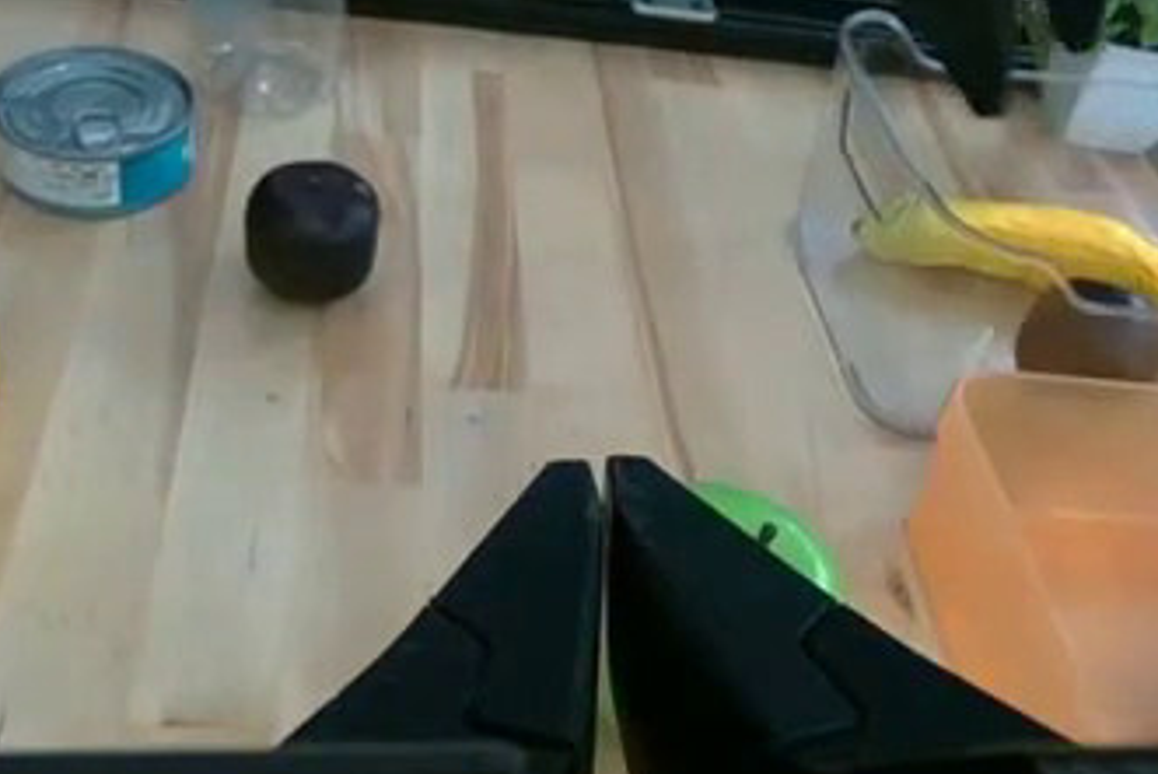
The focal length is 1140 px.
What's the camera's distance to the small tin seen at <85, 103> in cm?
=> 48.9 cm, roughly.
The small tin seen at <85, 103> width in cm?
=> It's about 7.5 cm across.
